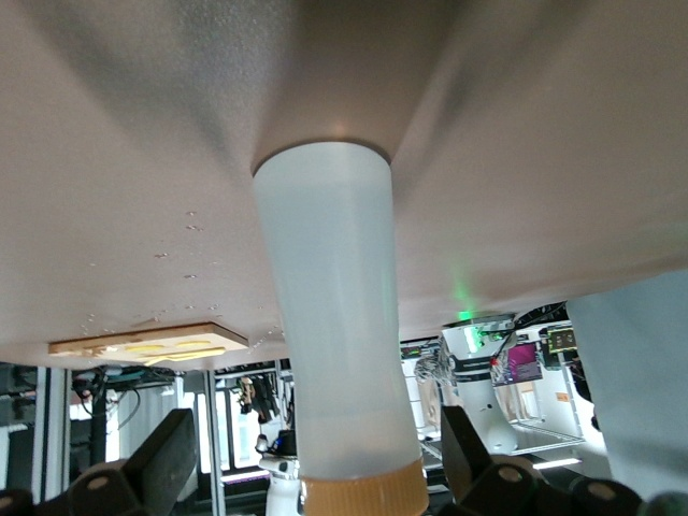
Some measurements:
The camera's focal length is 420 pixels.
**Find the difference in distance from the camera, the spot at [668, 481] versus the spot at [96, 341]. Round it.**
Close to 97 centimetres.

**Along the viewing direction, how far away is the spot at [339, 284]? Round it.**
18 centimetres from the camera.

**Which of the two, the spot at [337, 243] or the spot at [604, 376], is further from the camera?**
It would be the spot at [604, 376].

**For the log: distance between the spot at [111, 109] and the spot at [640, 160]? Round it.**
I'd say 29 centimetres.

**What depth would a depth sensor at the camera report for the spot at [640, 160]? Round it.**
Its depth is about 25 centimetres.

